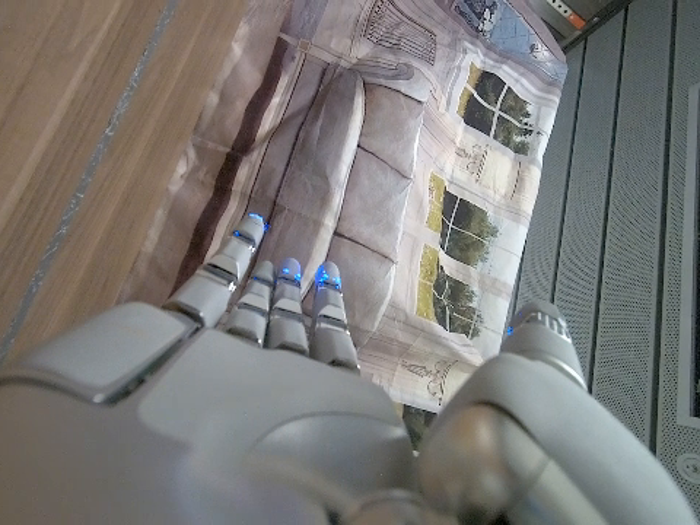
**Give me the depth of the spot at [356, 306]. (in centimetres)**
~62.2 centimetres

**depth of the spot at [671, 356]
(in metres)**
~1.146 metres

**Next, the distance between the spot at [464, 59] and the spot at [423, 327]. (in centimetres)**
~68.1 centimetres

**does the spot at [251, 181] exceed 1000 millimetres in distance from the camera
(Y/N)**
N

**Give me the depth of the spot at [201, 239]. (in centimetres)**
~55.2 centimetres

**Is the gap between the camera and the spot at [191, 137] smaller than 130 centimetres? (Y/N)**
Y

